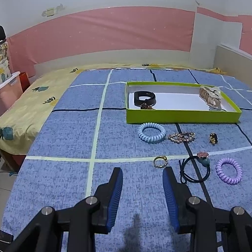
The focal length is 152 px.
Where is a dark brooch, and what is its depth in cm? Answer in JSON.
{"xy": [213, 138], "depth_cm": 26.5}
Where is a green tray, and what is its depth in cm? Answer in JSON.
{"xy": [183, 116], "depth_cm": 30.2}
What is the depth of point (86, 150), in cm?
24.6
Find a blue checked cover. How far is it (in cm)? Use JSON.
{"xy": [119, 135], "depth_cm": 27.7}
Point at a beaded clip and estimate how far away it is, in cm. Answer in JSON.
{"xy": [181, 137], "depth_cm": 27.8}
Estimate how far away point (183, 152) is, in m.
0.249
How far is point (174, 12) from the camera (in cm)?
110.8
